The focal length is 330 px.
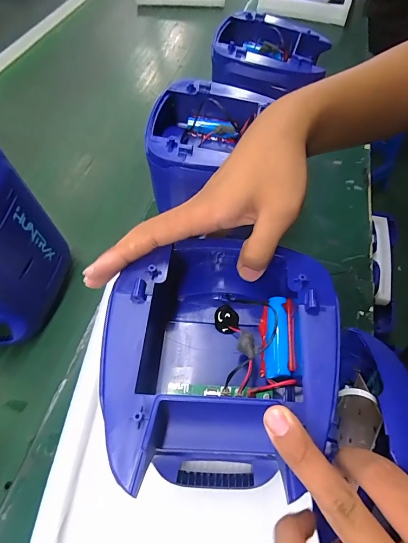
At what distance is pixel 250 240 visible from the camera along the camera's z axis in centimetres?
24.2

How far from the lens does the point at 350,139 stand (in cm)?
29.8

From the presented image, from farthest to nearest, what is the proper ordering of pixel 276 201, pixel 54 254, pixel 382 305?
pixel 382 305, pixel 54 254, pixel 276 201

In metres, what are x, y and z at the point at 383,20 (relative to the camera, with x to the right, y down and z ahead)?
(0.573, -0.800, 0.995)

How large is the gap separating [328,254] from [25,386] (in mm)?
479

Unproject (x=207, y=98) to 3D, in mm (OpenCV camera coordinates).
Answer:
(8, -224, 431)

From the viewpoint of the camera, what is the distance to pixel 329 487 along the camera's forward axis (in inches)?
6.64

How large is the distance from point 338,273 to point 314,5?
97.0 centimetres

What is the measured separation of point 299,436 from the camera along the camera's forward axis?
18.3 cm

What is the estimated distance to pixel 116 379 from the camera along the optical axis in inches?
8.82

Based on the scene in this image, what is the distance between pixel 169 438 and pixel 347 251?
44.0 centimetres

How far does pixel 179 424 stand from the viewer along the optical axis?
0.221 metres

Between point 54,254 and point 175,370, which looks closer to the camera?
point 175,370

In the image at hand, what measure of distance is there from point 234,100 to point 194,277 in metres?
0.261

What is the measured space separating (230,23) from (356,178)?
35.4 cm

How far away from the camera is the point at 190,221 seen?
0.785 ft

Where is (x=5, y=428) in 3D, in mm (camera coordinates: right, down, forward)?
(-240, 193, 443)

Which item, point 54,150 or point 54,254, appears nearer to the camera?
point 54,254

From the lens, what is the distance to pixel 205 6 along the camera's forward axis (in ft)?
3.741

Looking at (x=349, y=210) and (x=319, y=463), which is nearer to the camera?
(x=319, y=463)

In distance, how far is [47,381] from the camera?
0.461 m

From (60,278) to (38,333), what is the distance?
0.084 m

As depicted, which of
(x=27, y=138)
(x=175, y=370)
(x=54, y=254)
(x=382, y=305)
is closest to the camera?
(x=175, y=370)
